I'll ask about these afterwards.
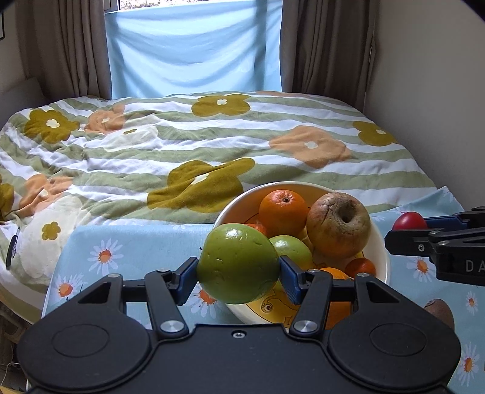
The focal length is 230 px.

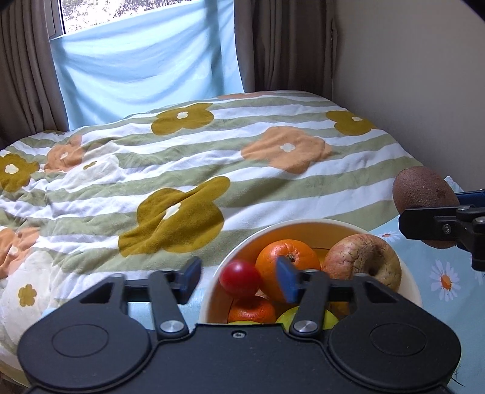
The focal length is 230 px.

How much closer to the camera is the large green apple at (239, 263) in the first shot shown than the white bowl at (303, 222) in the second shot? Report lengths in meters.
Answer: 0.097 m.
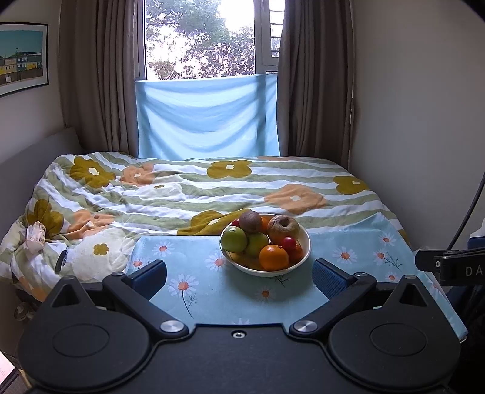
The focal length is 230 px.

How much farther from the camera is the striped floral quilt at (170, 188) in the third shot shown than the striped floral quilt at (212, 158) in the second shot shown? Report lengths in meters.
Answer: 0.479 m.
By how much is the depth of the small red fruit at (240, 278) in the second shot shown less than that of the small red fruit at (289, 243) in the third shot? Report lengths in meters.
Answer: 0.266 m.
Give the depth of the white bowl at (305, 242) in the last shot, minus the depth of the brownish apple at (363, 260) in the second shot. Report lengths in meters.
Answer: 0.340 m.
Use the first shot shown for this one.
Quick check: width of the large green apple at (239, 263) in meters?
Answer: 0.048 m.
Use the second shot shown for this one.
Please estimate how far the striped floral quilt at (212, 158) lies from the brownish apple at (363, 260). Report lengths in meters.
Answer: 0.591 m.
